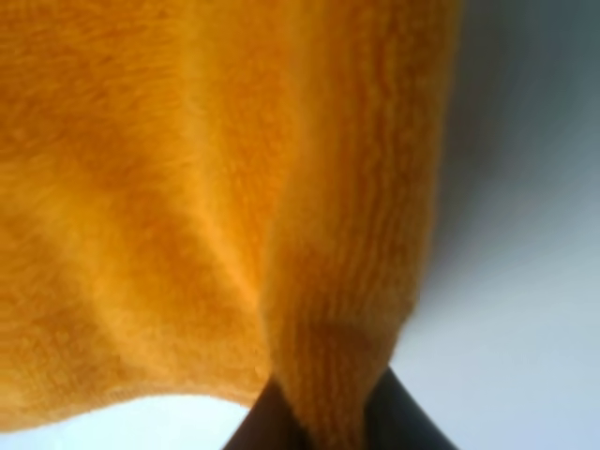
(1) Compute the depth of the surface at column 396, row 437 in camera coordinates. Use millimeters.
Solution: Maybe 84 mm.
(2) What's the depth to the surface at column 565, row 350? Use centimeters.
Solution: 13.2 cm.
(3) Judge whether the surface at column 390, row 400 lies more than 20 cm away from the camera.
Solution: nope
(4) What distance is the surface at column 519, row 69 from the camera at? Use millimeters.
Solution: Roughly 100 mm from the viewpoint.
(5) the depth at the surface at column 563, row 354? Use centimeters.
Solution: The surface at column 563, row 354 sits about 13.3 cm away.
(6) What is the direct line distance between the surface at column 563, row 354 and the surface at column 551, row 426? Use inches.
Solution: Looks like 1.0 in.
